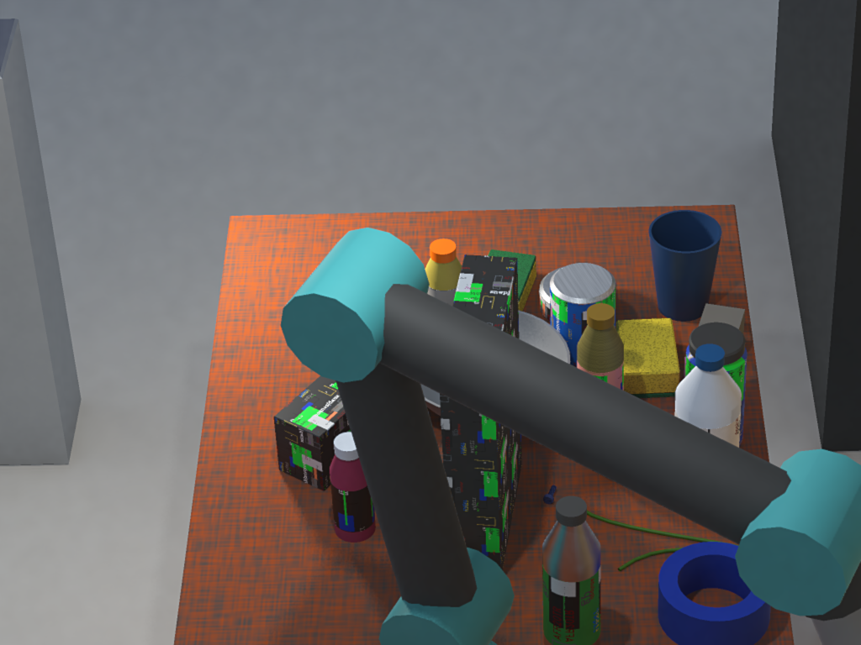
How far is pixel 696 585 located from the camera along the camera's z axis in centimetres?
258.7

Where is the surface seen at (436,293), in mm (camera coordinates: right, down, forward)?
(7, -33, 2894)

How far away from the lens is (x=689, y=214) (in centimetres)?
292.4

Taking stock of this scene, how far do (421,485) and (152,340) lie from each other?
6.140ft

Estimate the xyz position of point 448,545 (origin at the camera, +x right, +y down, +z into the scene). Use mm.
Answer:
(17, 208, 2337)

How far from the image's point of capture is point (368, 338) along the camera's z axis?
2.163 meters

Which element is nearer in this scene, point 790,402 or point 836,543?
point 836,543

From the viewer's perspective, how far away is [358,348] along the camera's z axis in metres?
2.176

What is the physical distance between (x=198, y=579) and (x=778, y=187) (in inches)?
78.62

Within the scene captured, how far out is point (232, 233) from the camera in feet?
10.200

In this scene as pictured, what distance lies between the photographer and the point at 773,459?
12.530 ft

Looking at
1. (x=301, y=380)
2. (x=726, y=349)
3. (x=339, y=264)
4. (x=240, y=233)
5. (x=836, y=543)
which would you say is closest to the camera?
(x=836, y=543)

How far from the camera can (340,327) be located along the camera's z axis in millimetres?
2170

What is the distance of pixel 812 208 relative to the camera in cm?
387.9

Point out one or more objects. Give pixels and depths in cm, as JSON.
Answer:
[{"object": "cup", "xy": [684, 262], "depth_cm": 287.0}]

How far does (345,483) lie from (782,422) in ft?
4.658

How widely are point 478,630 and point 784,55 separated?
6.806 feet

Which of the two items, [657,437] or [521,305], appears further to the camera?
[521,305]
